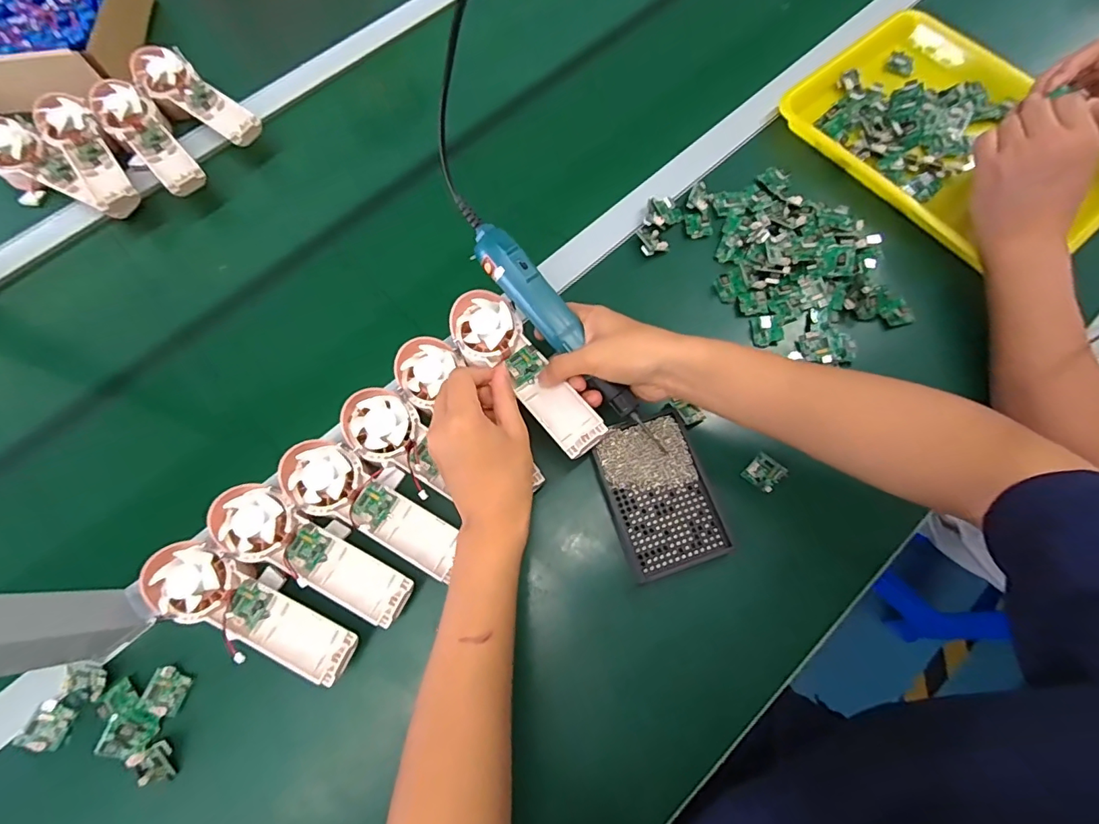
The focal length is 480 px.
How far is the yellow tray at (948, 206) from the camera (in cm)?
54.4
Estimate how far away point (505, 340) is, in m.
0.419
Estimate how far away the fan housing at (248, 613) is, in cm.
39.9
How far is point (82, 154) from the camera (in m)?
0.544
